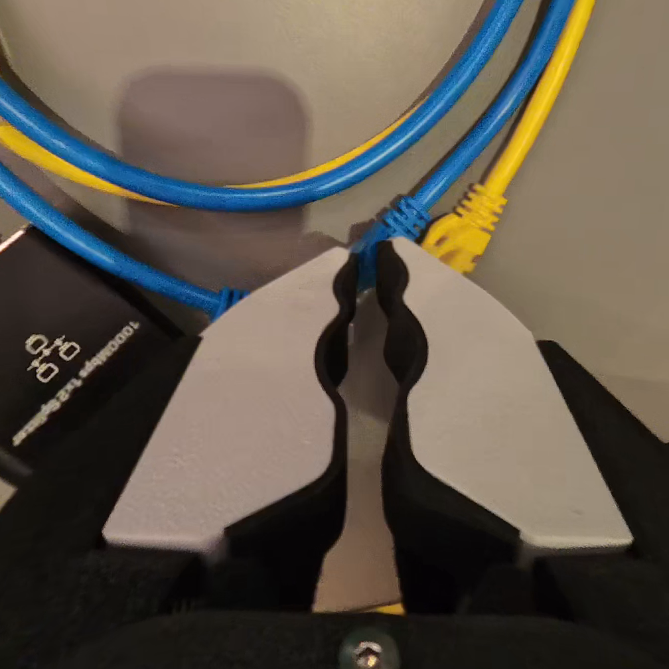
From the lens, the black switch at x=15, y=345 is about 131mm away.
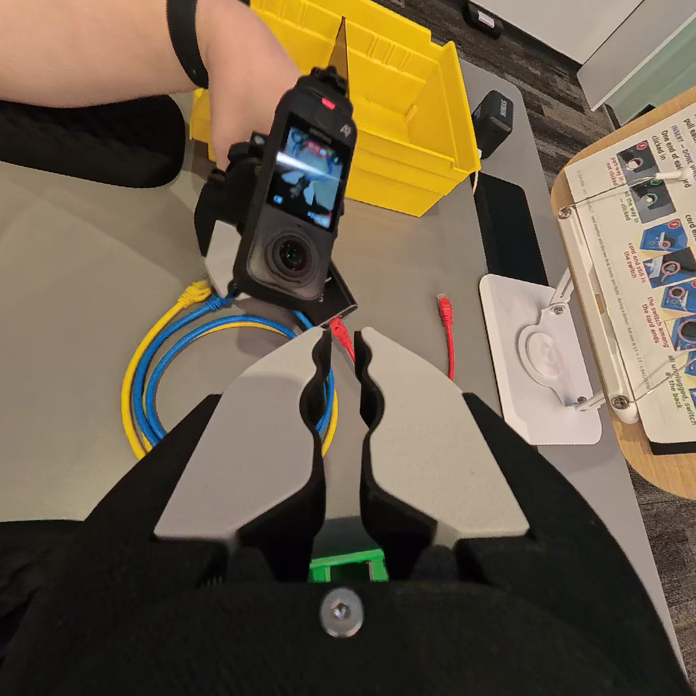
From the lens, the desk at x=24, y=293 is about 288mm away.
